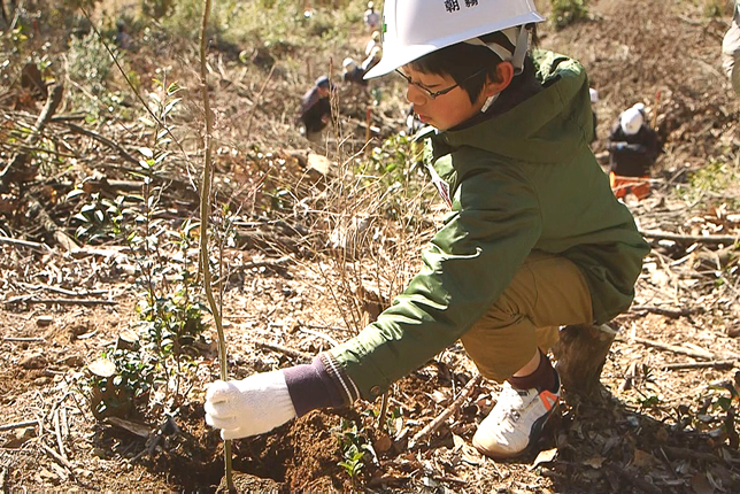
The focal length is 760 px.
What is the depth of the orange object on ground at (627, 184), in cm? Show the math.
Edges: (610, 184), (650, 188)
Physical size ≈ 34.2 cm
Size in the image = √((650 - 610)² + (188 - 184)²) = 40 px
Distance = focal length × physical size / size in the image = 760 × 34.2 / 40 = 649.8 cm
